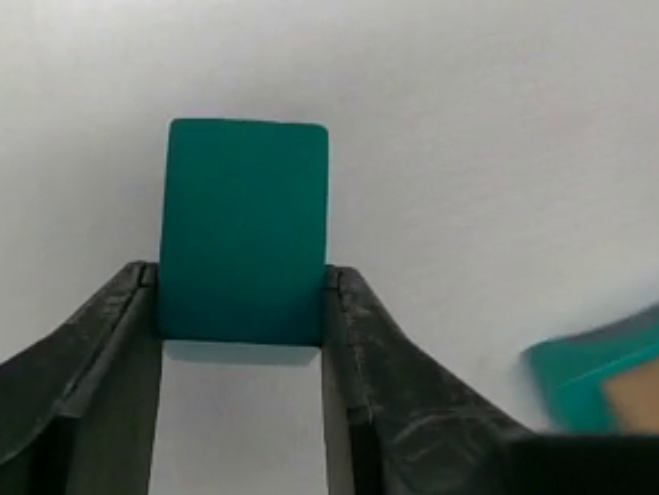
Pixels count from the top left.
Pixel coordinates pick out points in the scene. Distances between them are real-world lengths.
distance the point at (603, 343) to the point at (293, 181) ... 14.5 cm
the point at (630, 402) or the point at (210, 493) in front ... the point at (210, 493)
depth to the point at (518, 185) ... 25.2 cm
